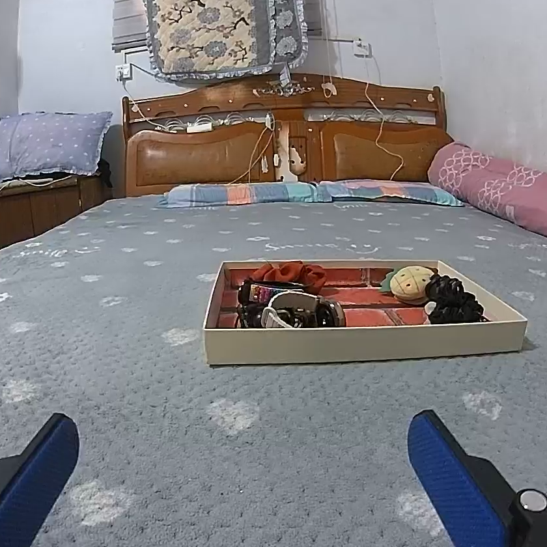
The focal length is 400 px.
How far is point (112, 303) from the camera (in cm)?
52.1
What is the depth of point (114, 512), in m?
0.20
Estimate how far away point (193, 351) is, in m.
0.39
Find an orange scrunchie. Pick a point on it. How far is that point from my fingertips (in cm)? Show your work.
Where the fingertips would meet: pixel (239, 409), depth ≈ 13.1 cm
Orange scrunchie: pixel (290, 273), depth ≈ 48.5 cm
Ahead = object depth - fingertip depth = 48.5 - 13.1 = 35.4 cm
Right of the fingertips ≈ 6.0 cm
Down from the fingertips ≈ -7.2 cm
Straight-line distance = sqrt(ahead^2 + right^2 + down^2) = sqrt(35.4^2 + 6.0^2 + (-7.2)^2) = 36.6 cm
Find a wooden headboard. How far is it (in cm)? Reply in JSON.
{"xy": [318, 149], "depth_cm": 193.0}
